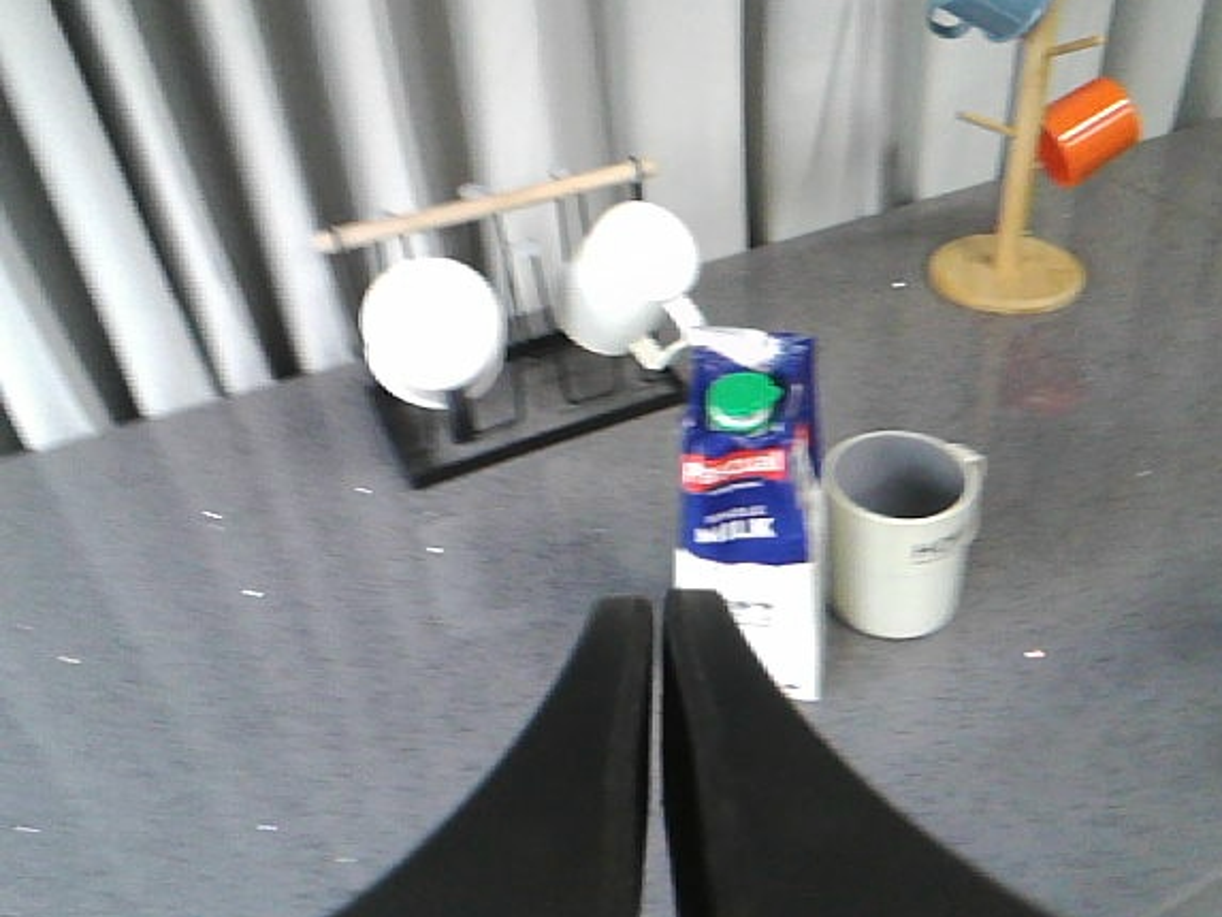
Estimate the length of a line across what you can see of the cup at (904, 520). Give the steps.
Actual size ≈ 12.1 cm
Endpoints: (904, 431), (904, 636)
Size in the image = 636 − 431 = 205 px
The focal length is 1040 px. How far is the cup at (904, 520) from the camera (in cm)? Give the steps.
Distance = focal length × actual size / size in the image = 1040 × 12.1 / 205 = 61.4 cm
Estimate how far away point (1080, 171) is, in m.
0.893
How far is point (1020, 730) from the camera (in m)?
0.570
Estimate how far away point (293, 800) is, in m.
0.553
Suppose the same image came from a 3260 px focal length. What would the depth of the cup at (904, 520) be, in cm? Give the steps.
Distance = focal length × actual size / size in the image = 3260 × 12.1 / 205 = 192.4 cm
